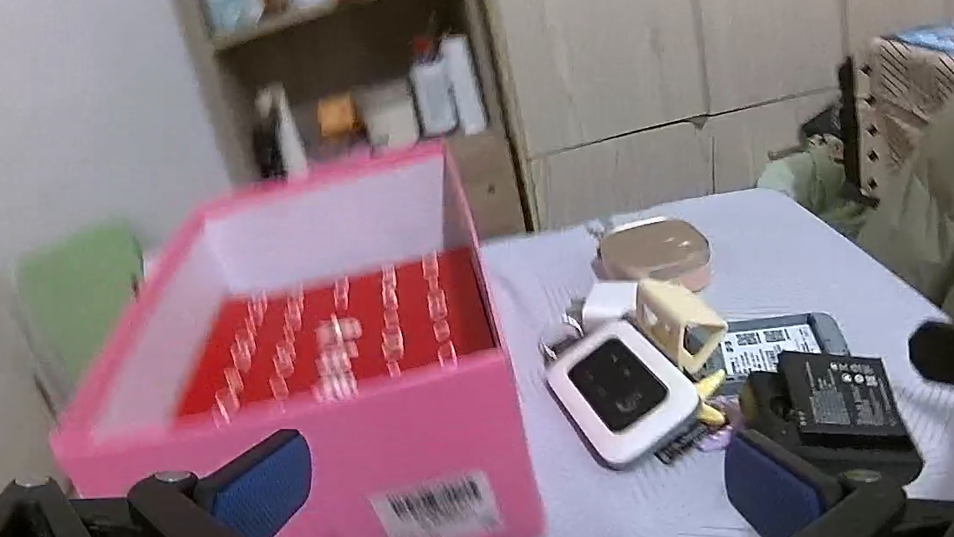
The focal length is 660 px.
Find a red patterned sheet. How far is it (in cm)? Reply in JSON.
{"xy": [343, 339], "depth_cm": 42.9}
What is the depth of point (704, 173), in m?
1.295
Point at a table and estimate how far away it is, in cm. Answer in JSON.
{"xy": [870, 304], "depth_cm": 39.6}
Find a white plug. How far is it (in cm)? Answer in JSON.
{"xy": [608, 298], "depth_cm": 43.4}
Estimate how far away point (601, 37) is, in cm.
111.9
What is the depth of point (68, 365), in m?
1.472
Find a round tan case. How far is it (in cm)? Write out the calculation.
Location: (655, 251)
Opposite edges: (599, 243), (711, 258)
Apparent span = √((711 - 599)² + (258 - 243)²) = 113 px
Physical span ≈ 8.5 cm
Distance from the camera = focal length × physical span / apparent span = 660 × 8.5 / 113 = 49.6 cm
